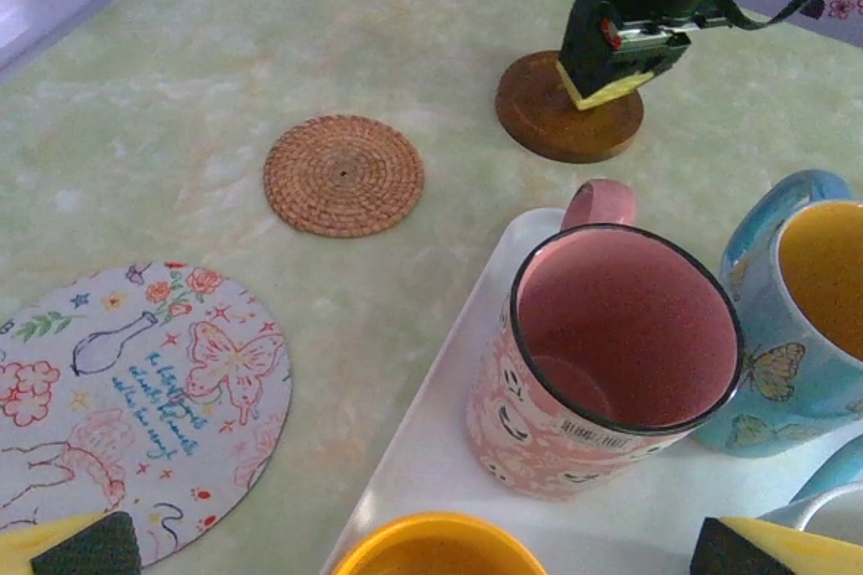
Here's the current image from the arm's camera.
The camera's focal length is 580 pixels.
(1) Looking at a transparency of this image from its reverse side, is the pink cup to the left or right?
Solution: left
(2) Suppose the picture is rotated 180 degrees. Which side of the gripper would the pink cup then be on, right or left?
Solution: left
